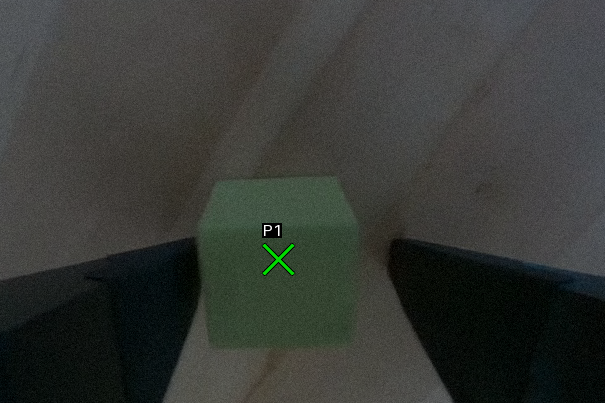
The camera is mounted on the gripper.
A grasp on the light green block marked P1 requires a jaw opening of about 3 cm.
